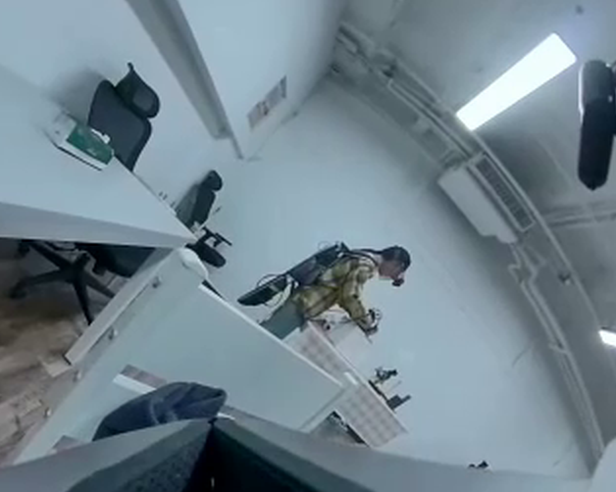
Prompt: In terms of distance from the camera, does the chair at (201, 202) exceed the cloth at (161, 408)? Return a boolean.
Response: True

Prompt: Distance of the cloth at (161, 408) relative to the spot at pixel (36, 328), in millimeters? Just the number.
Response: 1118

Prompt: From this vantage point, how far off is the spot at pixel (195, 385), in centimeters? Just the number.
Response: 20.8

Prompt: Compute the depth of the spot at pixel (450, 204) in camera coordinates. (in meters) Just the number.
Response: 3.456

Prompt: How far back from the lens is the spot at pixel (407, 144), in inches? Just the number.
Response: 135.5

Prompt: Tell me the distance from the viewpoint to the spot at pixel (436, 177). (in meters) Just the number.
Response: 3.454

